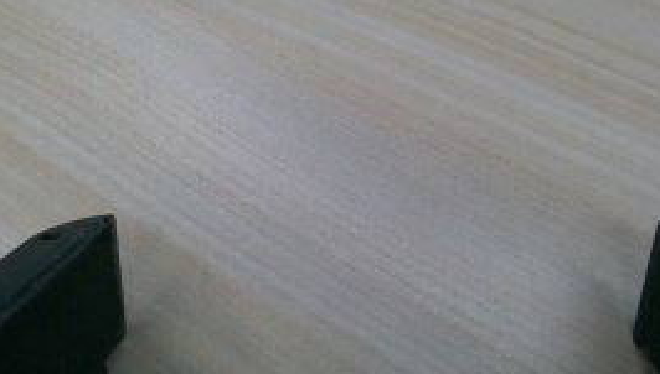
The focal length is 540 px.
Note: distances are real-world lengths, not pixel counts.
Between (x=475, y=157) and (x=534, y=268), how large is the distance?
0.086 ft

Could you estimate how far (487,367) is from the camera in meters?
0.094

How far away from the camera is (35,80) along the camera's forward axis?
12.3 cm

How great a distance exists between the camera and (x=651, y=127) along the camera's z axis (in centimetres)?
11.9

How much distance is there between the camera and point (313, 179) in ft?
0.365

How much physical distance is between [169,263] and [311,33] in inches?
2.53

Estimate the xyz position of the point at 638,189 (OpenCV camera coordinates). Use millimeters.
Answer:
(64, 1, 111)

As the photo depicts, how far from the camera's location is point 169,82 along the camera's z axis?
0.402 ft

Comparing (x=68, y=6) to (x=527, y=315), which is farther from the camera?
(x=68, y=6)

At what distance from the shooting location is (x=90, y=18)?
0.132 m

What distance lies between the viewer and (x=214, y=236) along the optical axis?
10.5 cm

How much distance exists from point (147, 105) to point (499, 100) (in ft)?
0.258

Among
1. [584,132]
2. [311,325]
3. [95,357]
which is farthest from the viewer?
[584,132]

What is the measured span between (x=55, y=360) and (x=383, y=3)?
10.7 centimetres

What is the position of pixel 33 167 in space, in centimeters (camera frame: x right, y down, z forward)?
(-6.2, -0.4, 11.2)

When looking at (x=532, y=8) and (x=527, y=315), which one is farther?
(x=532, y=8)

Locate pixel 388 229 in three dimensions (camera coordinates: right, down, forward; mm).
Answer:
(11, 8, 106)

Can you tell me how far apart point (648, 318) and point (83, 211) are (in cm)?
10.4

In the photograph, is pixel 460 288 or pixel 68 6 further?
pixel 68 6

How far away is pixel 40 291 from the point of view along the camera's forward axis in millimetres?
63

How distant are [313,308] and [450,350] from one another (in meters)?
0.025

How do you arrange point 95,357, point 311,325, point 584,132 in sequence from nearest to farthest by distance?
point 95,357 < point 311,325 < point 584,132

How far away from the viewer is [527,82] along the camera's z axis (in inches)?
4.88
